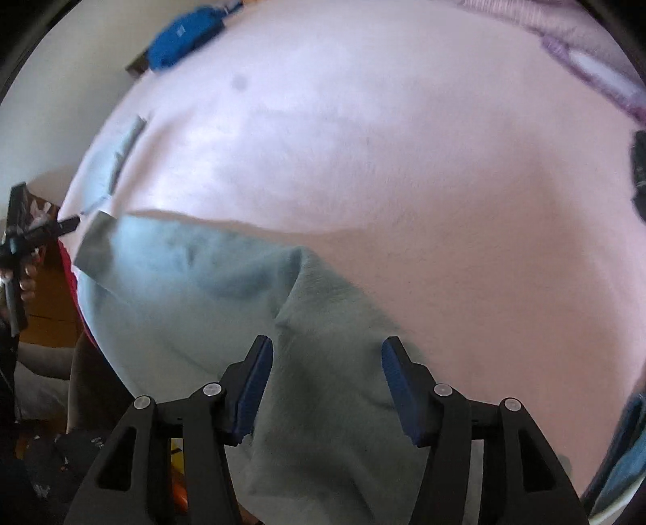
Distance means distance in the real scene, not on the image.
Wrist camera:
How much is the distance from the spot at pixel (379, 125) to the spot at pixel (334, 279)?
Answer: 14.8 cm.
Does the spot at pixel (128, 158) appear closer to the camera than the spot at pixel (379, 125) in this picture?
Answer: No.
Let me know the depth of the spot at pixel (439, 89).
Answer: 18.2 cm.
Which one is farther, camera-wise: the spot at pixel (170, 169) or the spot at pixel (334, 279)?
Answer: The spot at pixel (170, 169).
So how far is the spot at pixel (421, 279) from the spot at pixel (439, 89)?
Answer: 20.5 cm.
